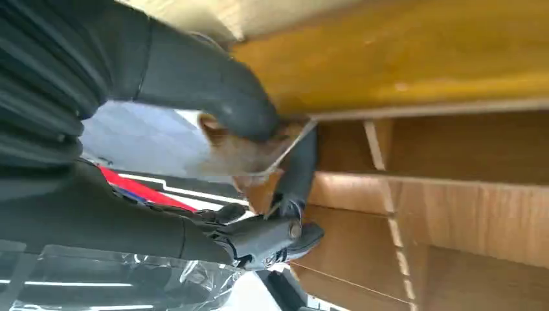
The point at x=266, y=286 — depth (m)?
=> 1.20 metres.
